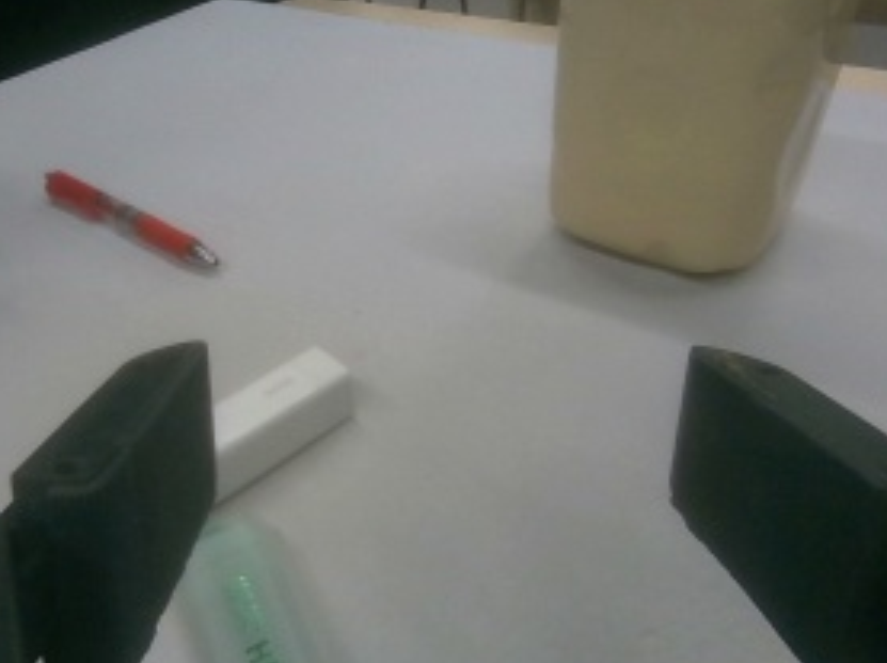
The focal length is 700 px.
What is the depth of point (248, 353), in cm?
25.6
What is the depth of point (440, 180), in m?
0.342
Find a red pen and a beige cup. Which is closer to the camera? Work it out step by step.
Red pen: at (72, 190), depth ~ 35.2 cm
Beige cup: at (702, 36), depth ~ 21.6 cm
Comparison: 21.6 < 35.2
Closer: beige cup
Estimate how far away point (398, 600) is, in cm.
17.8
